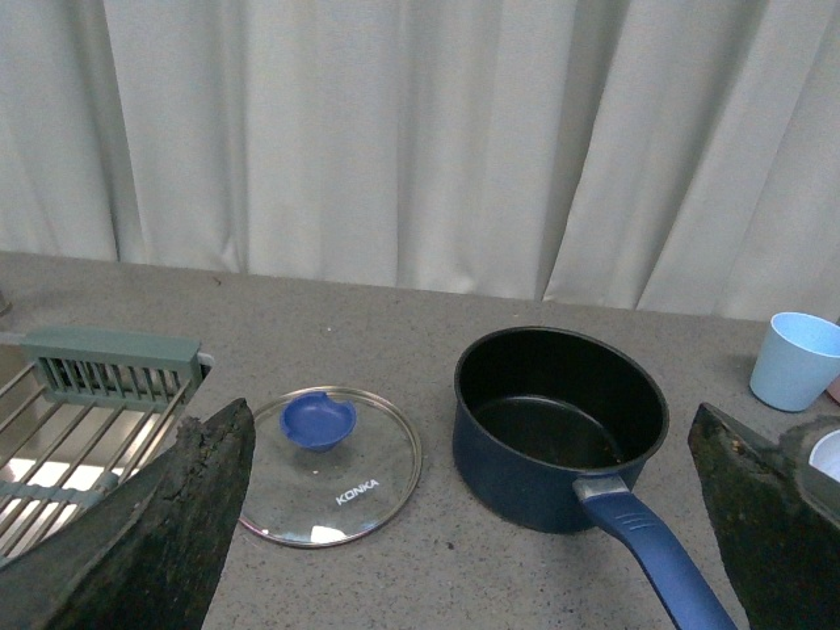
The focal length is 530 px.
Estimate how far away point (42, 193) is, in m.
0.677
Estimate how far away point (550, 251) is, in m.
0.674
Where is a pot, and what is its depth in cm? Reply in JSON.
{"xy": [561, 419], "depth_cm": 51.1}
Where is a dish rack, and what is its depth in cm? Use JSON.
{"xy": [95, 400], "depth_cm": 60.0}
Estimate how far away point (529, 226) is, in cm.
64.3
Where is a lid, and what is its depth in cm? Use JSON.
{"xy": [345, 460], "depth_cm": 45.9}
